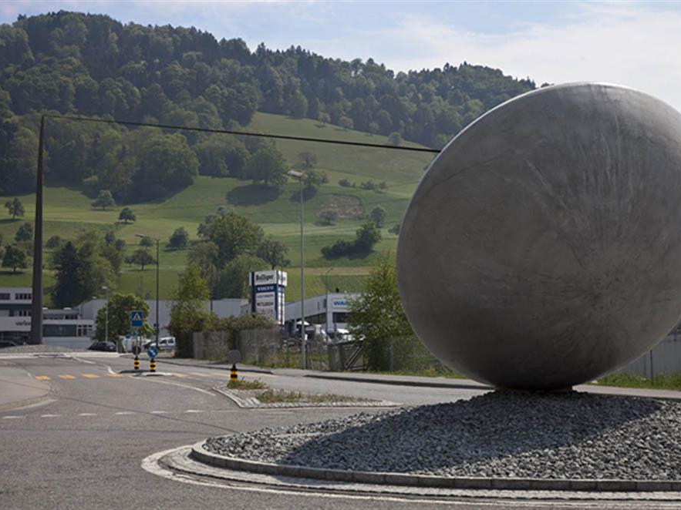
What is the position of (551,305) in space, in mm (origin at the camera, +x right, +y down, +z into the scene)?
(2524, 606, 12736)

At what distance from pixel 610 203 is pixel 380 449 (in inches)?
158

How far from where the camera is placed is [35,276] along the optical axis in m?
77.7

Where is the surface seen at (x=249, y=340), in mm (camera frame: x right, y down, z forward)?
(-4990, 4674, 58342)

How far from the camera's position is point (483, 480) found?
1073 centimetres

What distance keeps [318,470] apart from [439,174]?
163 inches

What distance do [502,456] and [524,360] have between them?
6.37ft

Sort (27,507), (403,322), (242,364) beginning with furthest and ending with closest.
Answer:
(242,364)
(403,322)
(27,507)

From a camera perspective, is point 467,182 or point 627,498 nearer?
point 627,498

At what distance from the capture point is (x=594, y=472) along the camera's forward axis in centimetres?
1093

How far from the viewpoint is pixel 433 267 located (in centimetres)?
1320

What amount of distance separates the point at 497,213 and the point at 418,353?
3290 centimetres

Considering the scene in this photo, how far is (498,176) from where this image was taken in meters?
12.9

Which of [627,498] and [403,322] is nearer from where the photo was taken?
[627,498]

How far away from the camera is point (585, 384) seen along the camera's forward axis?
31848mm

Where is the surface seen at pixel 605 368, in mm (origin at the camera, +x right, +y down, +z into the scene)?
(3407, 1465, 13676)

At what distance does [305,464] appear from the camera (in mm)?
11995

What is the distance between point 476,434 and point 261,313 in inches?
2169

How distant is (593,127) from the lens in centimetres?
1309

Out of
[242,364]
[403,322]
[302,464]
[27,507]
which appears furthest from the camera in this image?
[242,364]

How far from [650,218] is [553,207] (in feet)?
4.11

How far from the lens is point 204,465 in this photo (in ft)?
41.7

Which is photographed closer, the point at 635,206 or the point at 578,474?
the point at 578,474
